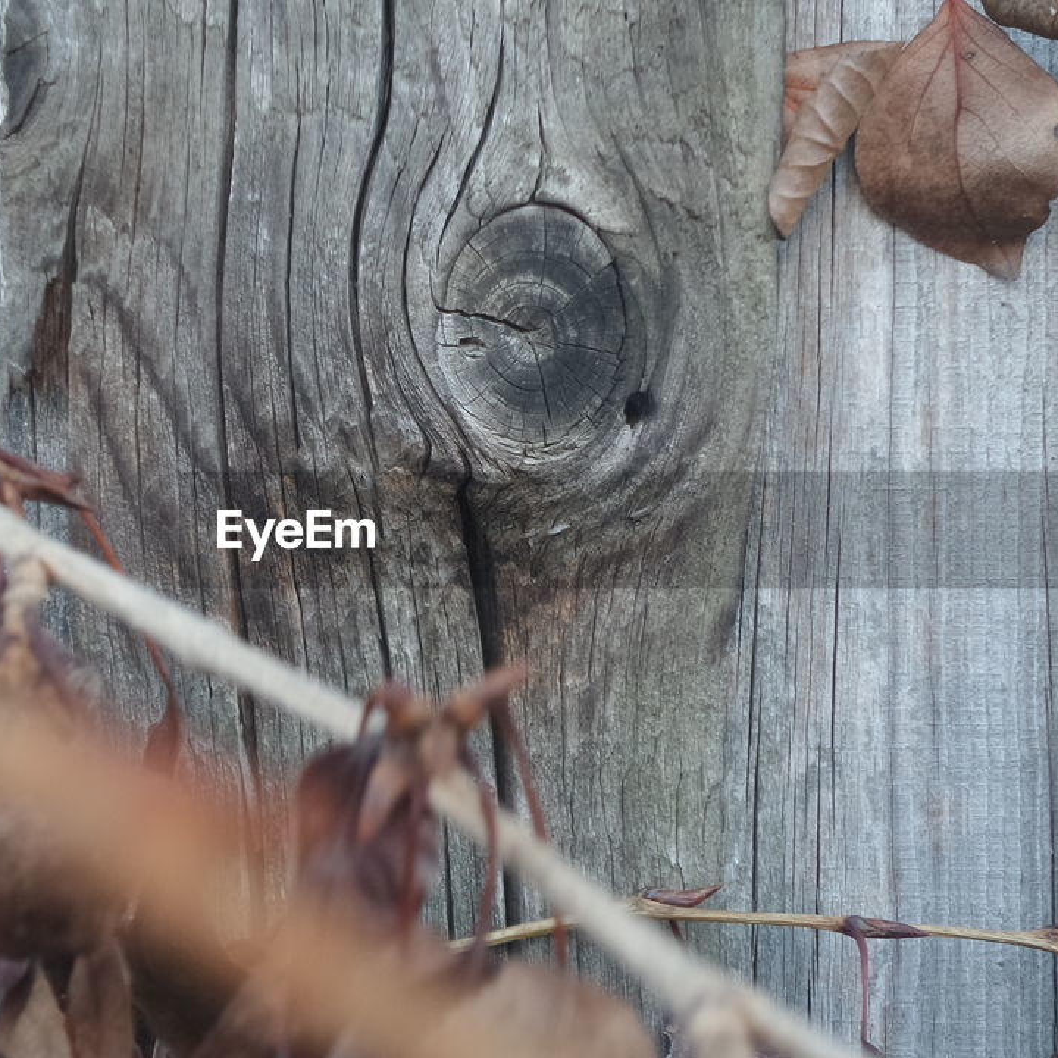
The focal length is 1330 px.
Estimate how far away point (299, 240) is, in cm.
17.9
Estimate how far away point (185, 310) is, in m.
0.181
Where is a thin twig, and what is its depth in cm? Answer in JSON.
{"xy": [838, 925], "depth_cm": 17.0}
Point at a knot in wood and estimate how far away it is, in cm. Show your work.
Location: (535, 329)
Endpoints: (528, 206), (541, 447)
Apparent size = sqrt((541 - 528)^2 + (447 - 206)^2) = 241 px
Physical size ≈ 3.1 cm
Depth = focal length * physical size / apparent size = 1330 * 3.1 / 241 = 17.1 cm
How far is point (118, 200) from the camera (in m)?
0.180
